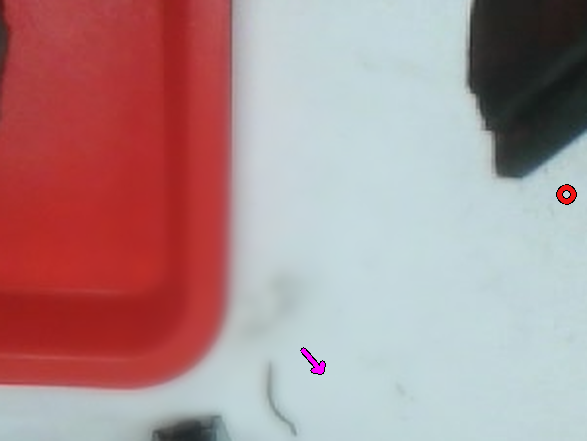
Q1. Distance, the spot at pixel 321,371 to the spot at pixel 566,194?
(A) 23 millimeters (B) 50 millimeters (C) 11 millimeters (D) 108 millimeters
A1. D

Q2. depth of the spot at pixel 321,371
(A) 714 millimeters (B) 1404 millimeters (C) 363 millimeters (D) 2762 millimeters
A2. C

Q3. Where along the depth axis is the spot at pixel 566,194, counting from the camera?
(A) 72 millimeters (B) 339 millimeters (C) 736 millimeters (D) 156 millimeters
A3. B

